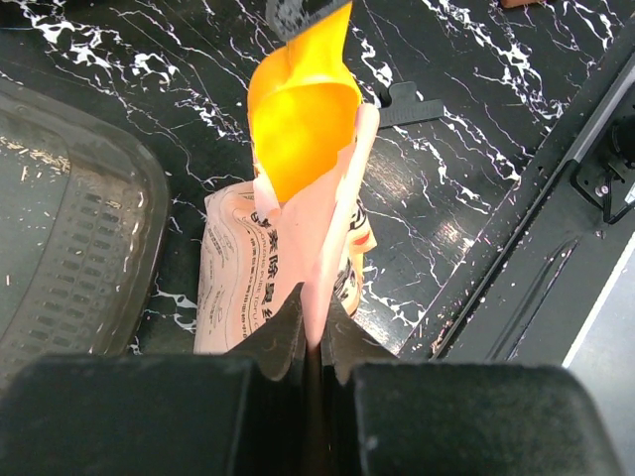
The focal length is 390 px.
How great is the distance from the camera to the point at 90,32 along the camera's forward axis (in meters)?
0.375

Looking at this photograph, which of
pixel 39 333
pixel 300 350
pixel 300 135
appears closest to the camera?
pixel 300 350

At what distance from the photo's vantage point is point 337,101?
184mm

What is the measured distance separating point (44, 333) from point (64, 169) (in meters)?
0.156

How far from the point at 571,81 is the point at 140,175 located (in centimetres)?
53.4

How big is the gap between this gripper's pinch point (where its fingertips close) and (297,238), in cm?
2.2

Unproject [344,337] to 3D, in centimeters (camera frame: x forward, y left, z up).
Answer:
(9.1, -0.6, -2.3)

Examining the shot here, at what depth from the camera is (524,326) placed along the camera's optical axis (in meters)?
0.429

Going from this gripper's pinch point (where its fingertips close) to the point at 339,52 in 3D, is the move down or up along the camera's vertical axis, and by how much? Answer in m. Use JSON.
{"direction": "up", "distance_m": 0.103}

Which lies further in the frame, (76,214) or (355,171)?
(76,214)

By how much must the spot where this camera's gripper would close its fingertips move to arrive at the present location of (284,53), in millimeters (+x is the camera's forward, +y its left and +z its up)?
(26, 14, 105)

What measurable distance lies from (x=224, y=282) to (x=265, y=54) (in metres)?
0.282

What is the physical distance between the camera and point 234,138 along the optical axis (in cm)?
39.1

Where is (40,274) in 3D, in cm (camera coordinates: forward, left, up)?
(26.7, 19.4, -2.3)

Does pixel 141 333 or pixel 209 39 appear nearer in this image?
pixel 141 333

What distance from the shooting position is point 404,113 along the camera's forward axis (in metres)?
0.429

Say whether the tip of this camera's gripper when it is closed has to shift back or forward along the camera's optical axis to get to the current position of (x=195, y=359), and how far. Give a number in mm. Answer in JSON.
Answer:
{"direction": "back", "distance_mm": 115}

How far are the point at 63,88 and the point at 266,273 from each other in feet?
1.046

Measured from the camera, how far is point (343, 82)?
0.174 meters

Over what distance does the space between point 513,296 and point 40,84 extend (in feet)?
1.733

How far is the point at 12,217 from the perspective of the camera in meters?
0.327

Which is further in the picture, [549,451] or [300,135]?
[300,135]

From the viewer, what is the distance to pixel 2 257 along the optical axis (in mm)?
320

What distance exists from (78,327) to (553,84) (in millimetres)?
580

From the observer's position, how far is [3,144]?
333 millimetres

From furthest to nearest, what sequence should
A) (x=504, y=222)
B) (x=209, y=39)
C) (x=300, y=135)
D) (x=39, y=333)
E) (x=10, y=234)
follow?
(x=504, y=222)
(x=209, y=39)
(x=10, y=234)
(x=39, y=333)
(x=300, y=135)

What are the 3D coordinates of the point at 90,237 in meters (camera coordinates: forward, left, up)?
(0.273, 0.163, 0.003)
